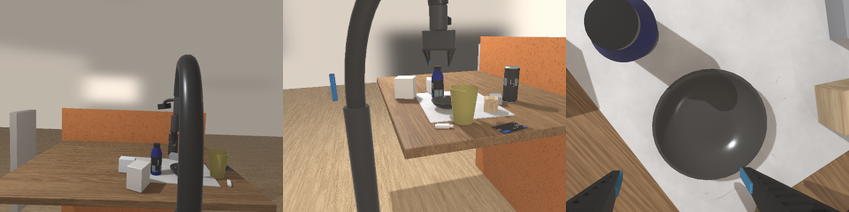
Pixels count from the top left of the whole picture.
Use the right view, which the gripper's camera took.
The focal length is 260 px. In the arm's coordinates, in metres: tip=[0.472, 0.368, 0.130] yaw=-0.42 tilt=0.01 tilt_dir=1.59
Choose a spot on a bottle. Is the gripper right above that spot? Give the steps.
Bottle: pixel (621, 27)
Where the gripper would land: (672, 112)
Offset right in the picture ≈ -0.033 m
Offset up in the picture ≈ 0.081 m
Picture right, in the arm's axes = (cos(yaw), sin(yaw)) = (cos(-0.42), sin(-0.42)) = (0.913, -0.408)
Picture up, in the arm's axes = (-sin(yaw), cos(yaw)) = (0.408, 0.913)
Move = offset right · picture right + offset up · picture up = -0.033 · (0.913, -0.408) + 0.081 · (0.408, 0.913) = (0.003, 0.087) m
New position = tip + move = (0.472, 0.368) + (0.003, 0.087) = (0.475, 0.455) m
Distance to move = √(0.003² + 0.087²) = 0.087 m
Lined up (within 0.02 m)? 0.087 ≥ 0.02, so no
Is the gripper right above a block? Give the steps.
Block: pixel (841, 7)
Where the gripper would land: (672, 112)
Offset right in the picture ≈ 0.164 m
Offset up in the picture ≈ 0.106 m
Picture right, in the arm's axes = (cos(yaw), sin(yaw)) = (cos(-0.42), sin(-0.42)) = (0.913, -0.408)
Picture up, in the arm's axes = (-sin(yaw), cos(yaw)) = (0.408, 0.913)
Move = offset right · picture right + offset up · picture up = 0.164 · (0.913, -0.408) + 0.106 · (0.408, 0.913) = (0.193, 0.030) m
New position = tip + move = (0.472, 0.368) + (0.193, 0.030) = (0.665, 0.398) m
Distance to move = √(0.193² + 0.030²) = 0.195 m
Lined up (within 0.02 m)? 0.195 ≥ 0.02, so no
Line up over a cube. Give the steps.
Cube: pixel (838, 105)
Where the gripper would land: (672, 112)
Offset right in the picture ≈ 0.161 m
Offset up in the picture ≈ 0.013 m
Picture right, in the arm's axes = (cos(yaw), sin(yaw)) = (cos(-0.42), sin(-0.42)) = (0.913, -0.408)
Picture up, in the arm's axes = (-sin(yaw), cos(yaw)) = (0.408, 0.913)
Move = offset right · picture right + offset up · picture up = 0.161 · (0.913, -0.408) + 0.013 · (0.408, 0.913) = (0.152, -0.054) m
New position = tip + move = (0.472, 0.368) + (0.152, -0.054) = (0.624, 0.314) m
Distance to move = √(0.152² + (-0.054)²) = 0.161 m
Lined up before the move (within 0.02 m)? 0.161 ≥ 0.02, so no
